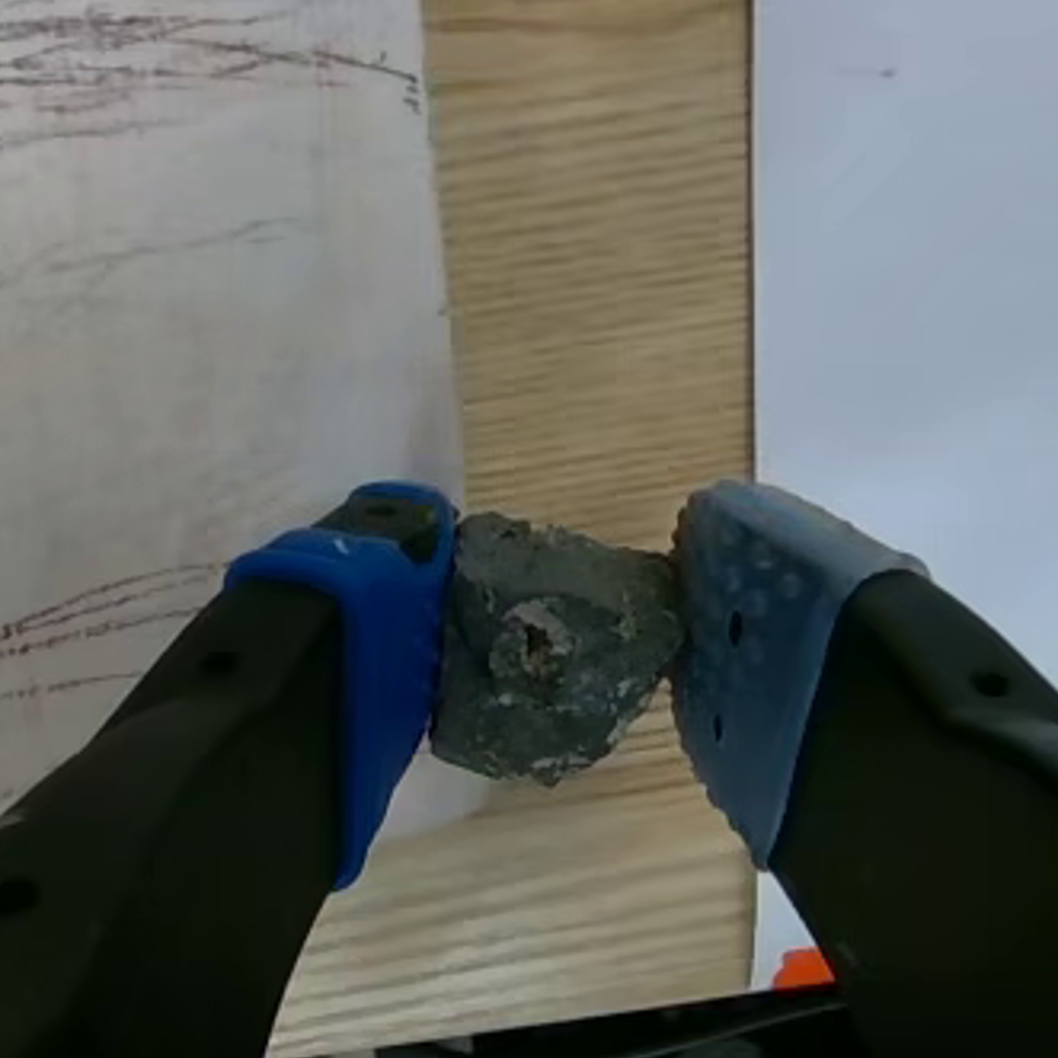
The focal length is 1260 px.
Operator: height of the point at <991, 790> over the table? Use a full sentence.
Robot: Measured up from the table, the point at <991, 790> is at 50 millimeters.
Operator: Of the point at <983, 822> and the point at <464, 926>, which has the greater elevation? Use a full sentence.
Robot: The one that's higher is the point at <983, 822>.
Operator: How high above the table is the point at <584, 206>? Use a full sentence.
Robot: The point at <584, 206> is 0 millimeters above the table.
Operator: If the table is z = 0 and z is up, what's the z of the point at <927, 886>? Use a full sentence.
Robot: Relative to the table, the height of the point at <927, 886> is 46 millimeters.
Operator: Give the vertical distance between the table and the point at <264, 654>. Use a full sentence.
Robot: Measured up from the table, the point at <264, 654> is at 31 millimeters.
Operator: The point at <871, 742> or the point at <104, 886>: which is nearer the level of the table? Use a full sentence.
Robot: The one that's lower is the point at <871, 742>.
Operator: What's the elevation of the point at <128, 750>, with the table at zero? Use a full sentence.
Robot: Relative to the table, the height of the point at <128, 750> is 44 millimeters.
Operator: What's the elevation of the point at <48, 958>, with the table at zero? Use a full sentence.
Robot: The point at <48, 958> is 64 millimeters above the table.
